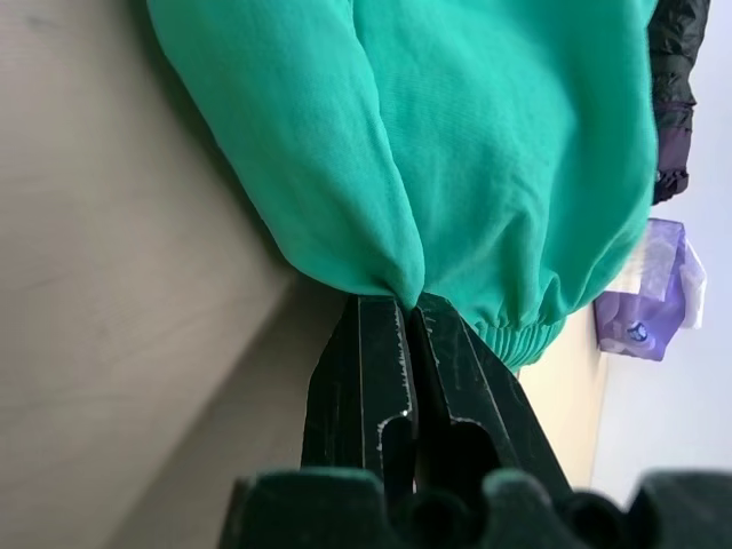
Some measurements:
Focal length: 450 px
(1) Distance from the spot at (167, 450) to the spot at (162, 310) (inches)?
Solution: 1 inch
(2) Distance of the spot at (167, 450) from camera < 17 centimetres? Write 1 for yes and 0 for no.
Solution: 1
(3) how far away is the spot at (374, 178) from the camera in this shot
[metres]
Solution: 0.07 metres
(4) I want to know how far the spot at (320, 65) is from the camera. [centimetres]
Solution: 6 centimetres
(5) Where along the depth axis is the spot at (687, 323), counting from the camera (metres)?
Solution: 0.43 metres
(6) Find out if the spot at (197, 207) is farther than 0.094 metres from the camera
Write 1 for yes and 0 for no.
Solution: 0
